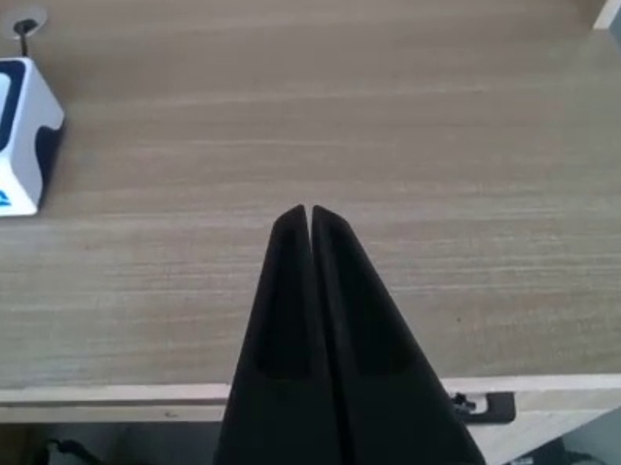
Pixel (217, 376) and pixel (90, 104): which of them is farther from the lens? Tell me briefly. Pixel (90, 104).
Please compute the straight-line distance between pixel (609, 241) and pixel (295, 130). Tell me briefly. Approximately 26.8 centimetres.
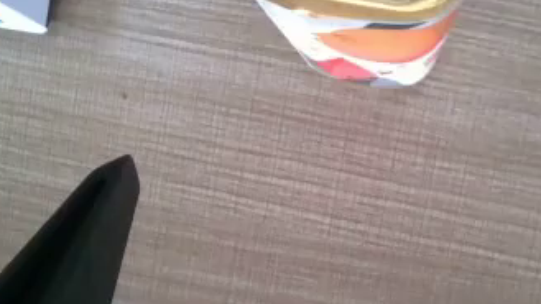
Pixel (469, 291) and pixel (91, 248): which of them is farther from the lens? Tell me briefly. Pixel (469, 291).
Please compute the straight-line distance between pixel (53, 155) and pixel (56, 183). Tell me briefly. Approximately 1.5 centimetres.
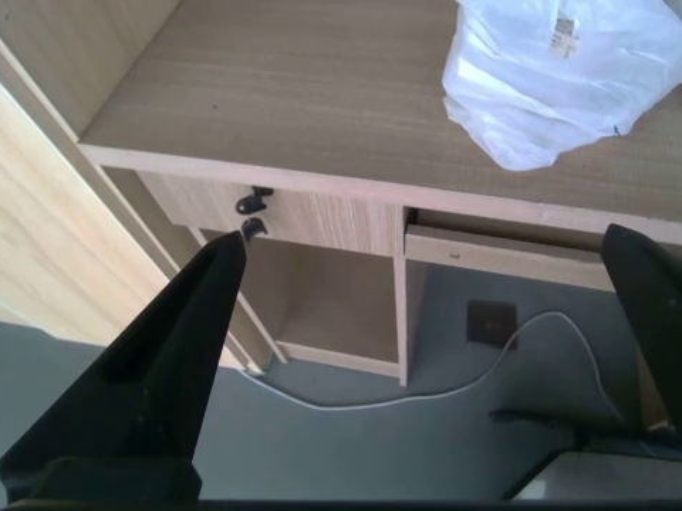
The drawer located at (520, 244) and pixel (323, 297): which of them is farther from the lens? Tell me briefly. Pixel (323, 297).
Please compute the straight-line distance between pixel (284, 23) and the drawer located at (520, 244). Tell me briefly. Approximately 36.2 centimetres.
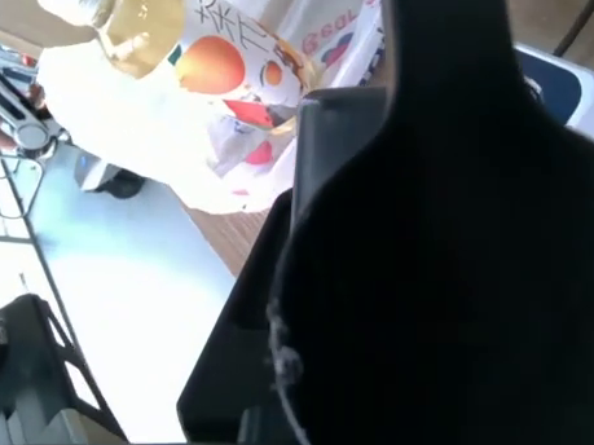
Pixel (67, 215) and pixel (102, 250): which of them is farther from the lens? Tell me briefly. Pixel (67, 215).
Please compute the straight-line distance between pixel (67, 215) and pixel (130, 181). Tell me briefly. Approximately 68.1 centimetres.
